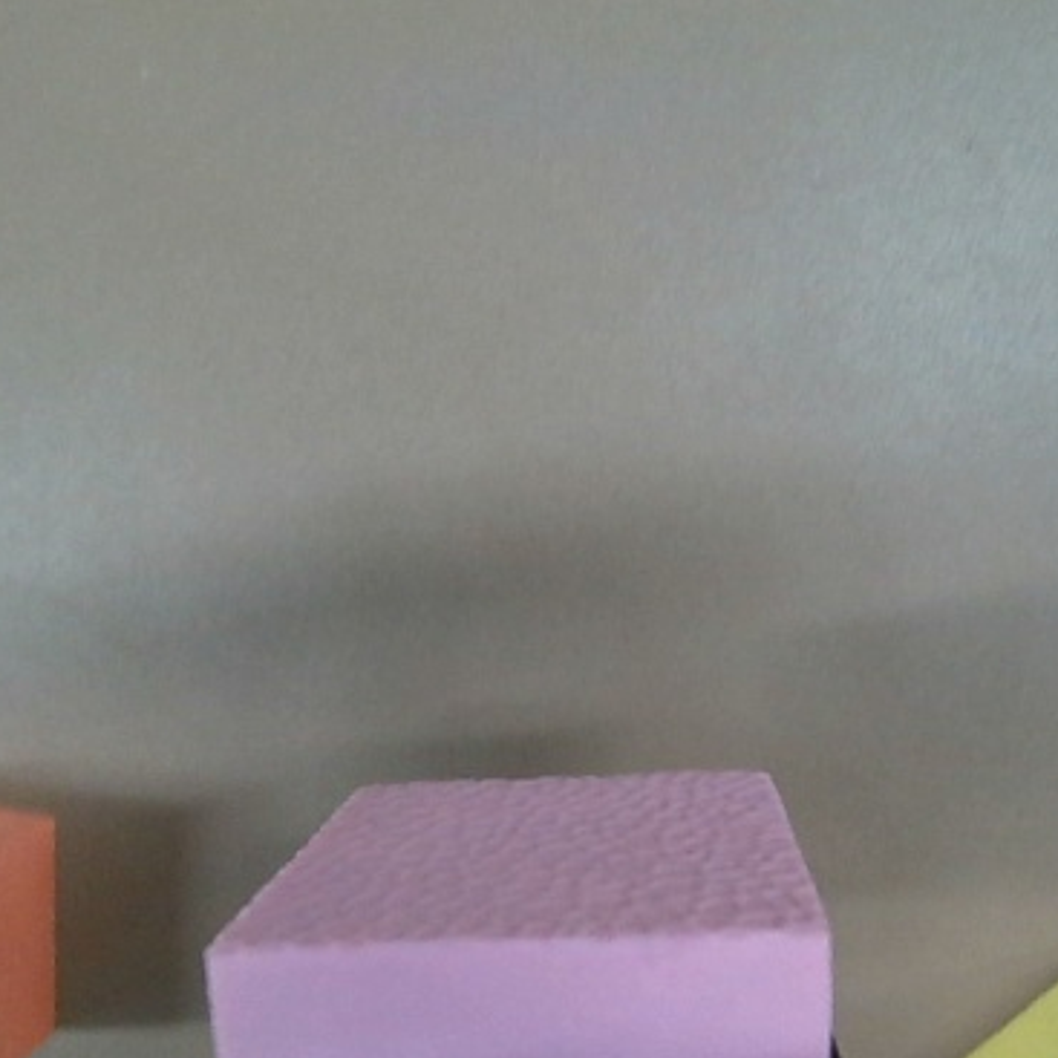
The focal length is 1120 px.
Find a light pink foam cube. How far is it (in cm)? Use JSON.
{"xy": [531, 1001], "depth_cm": 10.5}
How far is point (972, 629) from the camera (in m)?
0.243
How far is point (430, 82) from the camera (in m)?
0.231
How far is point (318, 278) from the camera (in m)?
0.241
